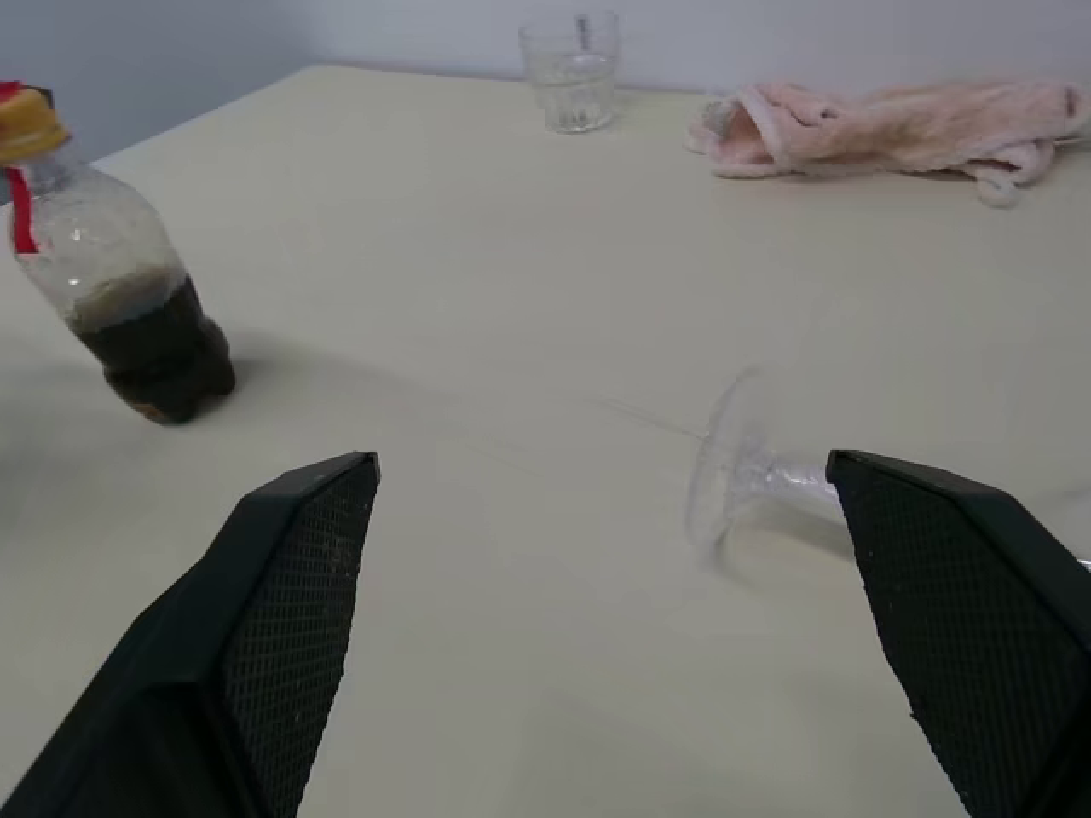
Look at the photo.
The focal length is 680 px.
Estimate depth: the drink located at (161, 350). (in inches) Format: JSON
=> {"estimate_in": 13.0}
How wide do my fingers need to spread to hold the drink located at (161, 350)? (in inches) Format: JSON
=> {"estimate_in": 2.2}
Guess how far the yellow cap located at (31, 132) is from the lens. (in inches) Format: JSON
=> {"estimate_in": 10.8}
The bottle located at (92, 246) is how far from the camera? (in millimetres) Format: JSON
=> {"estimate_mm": 296}
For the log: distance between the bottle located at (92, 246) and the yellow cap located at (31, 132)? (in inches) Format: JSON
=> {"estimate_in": 1.9}
